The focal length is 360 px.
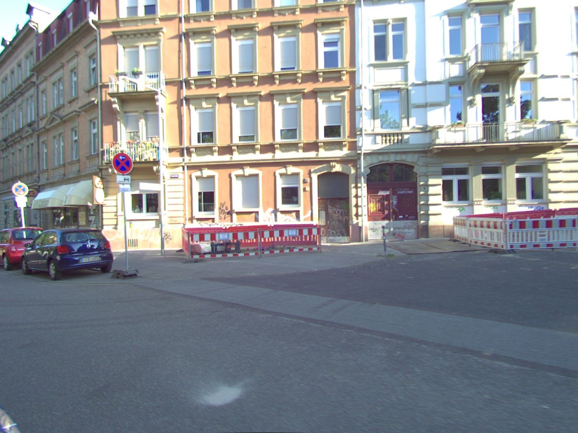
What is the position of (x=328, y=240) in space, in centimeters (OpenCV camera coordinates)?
(199, 118, 1835)

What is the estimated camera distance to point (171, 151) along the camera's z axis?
1842 centimetres

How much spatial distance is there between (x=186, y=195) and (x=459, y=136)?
1376 cm

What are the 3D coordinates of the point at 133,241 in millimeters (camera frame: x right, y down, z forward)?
(-8171, 1260, 18393)

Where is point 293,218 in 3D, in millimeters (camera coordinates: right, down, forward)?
(208, 91, 18307)

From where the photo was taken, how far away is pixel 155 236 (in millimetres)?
18336

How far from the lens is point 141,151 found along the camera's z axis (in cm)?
1822

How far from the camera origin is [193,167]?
18.5 m

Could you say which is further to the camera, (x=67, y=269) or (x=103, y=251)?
(x=103, y=251)

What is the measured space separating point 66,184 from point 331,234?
16.7 meters

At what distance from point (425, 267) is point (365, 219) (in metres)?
8.23

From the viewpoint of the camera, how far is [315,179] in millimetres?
18212

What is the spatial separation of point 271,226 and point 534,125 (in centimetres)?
1314

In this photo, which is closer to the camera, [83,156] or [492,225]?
[492,225]

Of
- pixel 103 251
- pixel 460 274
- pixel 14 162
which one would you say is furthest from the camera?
pixel 14 162

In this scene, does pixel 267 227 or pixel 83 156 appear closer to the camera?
pixel 267 227

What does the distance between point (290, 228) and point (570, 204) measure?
1315 cm

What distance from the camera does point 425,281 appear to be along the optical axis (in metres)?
8.00

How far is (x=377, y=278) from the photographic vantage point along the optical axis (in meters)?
8.67

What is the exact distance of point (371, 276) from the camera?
29.0 feet

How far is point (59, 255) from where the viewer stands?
956 centimetres

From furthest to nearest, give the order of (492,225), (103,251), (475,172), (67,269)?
(475,172)
(492,225)
(103,251)
(67,269)

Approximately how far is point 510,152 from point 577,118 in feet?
11.2
